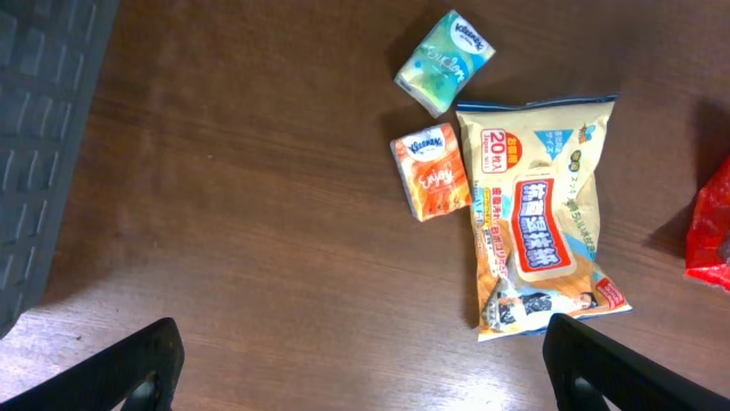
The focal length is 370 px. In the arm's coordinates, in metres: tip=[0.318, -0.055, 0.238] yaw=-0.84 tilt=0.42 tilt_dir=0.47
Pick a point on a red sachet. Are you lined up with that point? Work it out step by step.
Red sachet: at (708, 235)
Where the gripper would land: (335, 227)
Offset right in the image ≈ 0.361 m
Offset up in the image ≈ -0.006 m
Image right, in the arm's axes = (cos(yaw), sin(yaw)) = (cos(-0.84), sin(-0.84)) = (0.667, -0.745)
Image up, in the arm's axes = (-sin(yaw), cos(yaw)) = (0.745, 0.667)
Move = offset right × image right + offset up × image up = 0.361 × (0.667, -0.745) + (-0.006) × (0.745, 0.667) = (0.236, -0.273) m
New position = tip + move = (0.318, -0.055) + (0.236, -0.273) = (0.554, -0.328) m
Length of the move = √(0.236² + (-0.273)²) = 0.361 m
Lined up (within 0.02 m)? 0.361 ≥ 0.02, so no
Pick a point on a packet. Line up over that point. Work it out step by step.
Packet: at (533, 143)
Where the gripper would land: (335, 227)
Offset right in the image ≈ 0.169 m
Offset up in the image ≈ 0.077 m
Image right, in the arm's axes = (cos(yaw), sin(yaw)) = (cos(-0.84), sin(-0.84)) = (0.667, -0.745)
Image up, in the arm's axes = (-sin(yaw), cos(yaw)) = (0.745, 0.667)
Move = offset right × image right + offset up × image up = 0.169 × (0.667, -0.745) + 0.077 × (0.745, 0.667) = (0.170, -0.075) m
New position = tip + move = (0.318, -0.055) + (0.170, -0.075) = (0.488, -0.130) m
Length of the move = √(0.170² + (-0.075)²) = 0.186 m
Lined up to begin with (within 0.02 m)? 0.186 ≥ 0.02, so no
